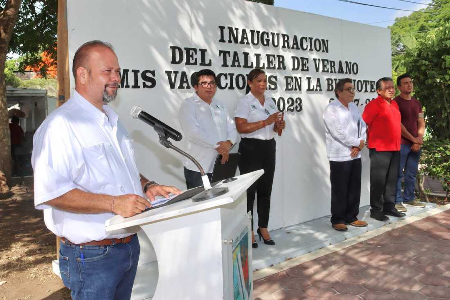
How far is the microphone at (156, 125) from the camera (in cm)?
216.4
